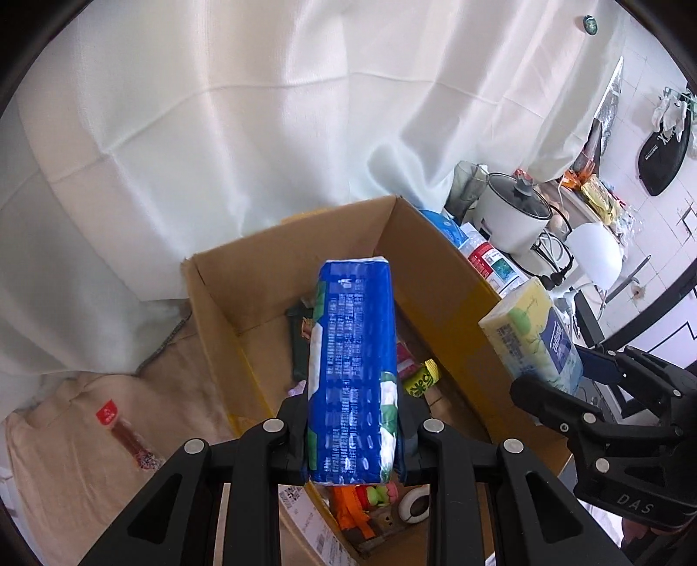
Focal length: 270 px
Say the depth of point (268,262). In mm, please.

The range from the camera to point (268,262) is 257 mm.

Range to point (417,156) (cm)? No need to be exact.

The z-distance from the camera to point (417,156) is 30 cm.

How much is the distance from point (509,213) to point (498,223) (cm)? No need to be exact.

The actual distance between point (509,213) and point (498,223) is close to 3 cm.

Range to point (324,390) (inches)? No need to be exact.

In camera coordinates, point (324,390) has a depth of 3 in.

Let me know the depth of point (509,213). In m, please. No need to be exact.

The estimated depth of point (509,213) from the camera is 0.35 m.

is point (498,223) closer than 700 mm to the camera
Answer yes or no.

yes

